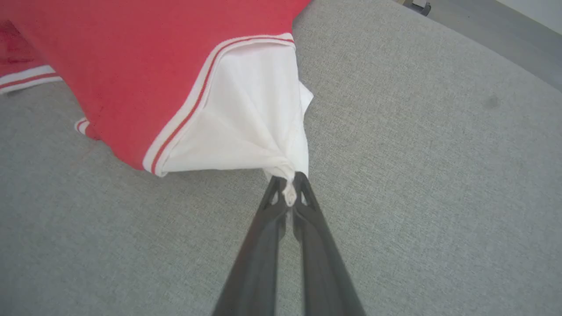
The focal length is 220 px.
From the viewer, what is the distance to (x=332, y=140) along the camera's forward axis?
18.5 centimetres

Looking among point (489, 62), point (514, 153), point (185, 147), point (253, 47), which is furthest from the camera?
point (489, 62)

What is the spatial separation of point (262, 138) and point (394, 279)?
14.4 cm

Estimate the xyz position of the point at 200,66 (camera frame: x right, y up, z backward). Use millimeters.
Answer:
(-67, 73, -176)

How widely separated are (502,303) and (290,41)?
10.89 inches

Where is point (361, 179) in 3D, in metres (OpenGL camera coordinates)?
(0.065, -0.019, -0.177)

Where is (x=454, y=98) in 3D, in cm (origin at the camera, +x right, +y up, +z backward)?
(17.0, 5.8, -21.1)

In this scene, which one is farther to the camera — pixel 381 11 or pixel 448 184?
pixel 381 11

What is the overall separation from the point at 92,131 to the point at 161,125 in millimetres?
72

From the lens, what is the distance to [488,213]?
0.589 feet

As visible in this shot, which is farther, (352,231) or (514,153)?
(514,153)

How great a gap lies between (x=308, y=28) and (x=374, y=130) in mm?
125

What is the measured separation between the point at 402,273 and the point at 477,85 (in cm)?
20.5

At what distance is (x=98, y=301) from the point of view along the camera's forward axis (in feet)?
0.501

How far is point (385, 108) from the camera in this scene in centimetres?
19.9

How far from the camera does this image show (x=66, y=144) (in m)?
0.174

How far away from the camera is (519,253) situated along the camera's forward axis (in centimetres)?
17.3

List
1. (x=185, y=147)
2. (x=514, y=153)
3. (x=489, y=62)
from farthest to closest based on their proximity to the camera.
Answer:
1. (x=489, y=62)
2. (x=514, y=153)
3. (x=185, y=147)

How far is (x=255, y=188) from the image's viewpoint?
0.171m

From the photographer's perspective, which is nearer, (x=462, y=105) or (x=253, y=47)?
(x=253, y=47)

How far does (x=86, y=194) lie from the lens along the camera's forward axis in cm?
16.7

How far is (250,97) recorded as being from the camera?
155 millimetres
